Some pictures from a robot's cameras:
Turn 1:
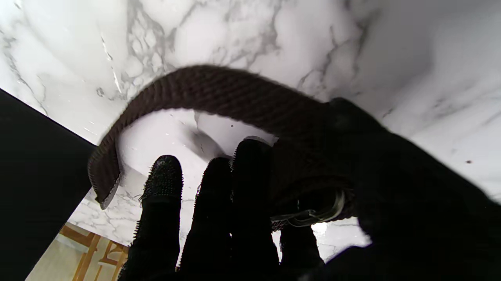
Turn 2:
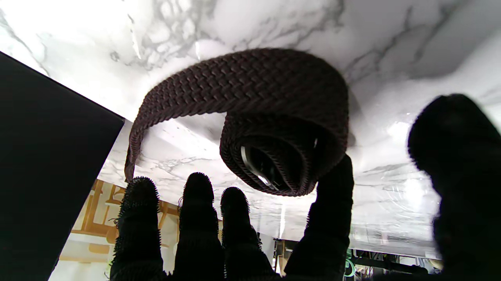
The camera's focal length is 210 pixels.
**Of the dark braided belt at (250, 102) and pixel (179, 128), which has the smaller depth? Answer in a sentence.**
The dark braided belt at (250, 102) is in front.

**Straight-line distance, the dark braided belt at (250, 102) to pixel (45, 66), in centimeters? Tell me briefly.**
Roughly 13.9 centimetres.

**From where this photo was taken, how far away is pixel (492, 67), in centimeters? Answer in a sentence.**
Its depth is about 8.4 centimetres.

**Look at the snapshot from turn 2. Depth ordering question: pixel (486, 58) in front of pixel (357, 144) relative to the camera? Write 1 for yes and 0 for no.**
1

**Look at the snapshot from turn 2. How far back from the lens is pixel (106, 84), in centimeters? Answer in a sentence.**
That's 14.0 centimetres.

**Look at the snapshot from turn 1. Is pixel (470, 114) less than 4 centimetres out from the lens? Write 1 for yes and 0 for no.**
0

